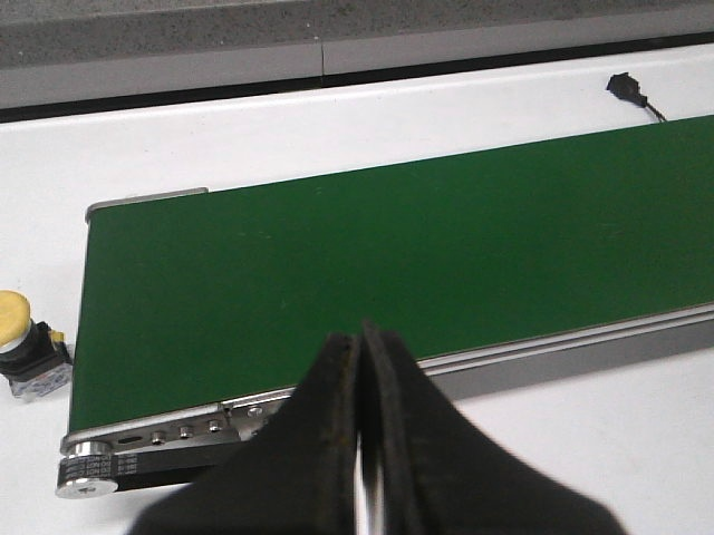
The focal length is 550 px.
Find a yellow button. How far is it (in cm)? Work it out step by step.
Location: (13, 303)
Edge pixels: (15, 292), (15, 339)
Apparent size = 339 − 292 = 47 px
Actual size ≈ 2.8 cm
Depth = focal length × actual size ÷ apparent size = 550 × 2.8 ÷ 47 = 32.8 cm
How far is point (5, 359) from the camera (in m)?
0.32
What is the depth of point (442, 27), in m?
0.52
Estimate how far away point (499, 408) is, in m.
0.36
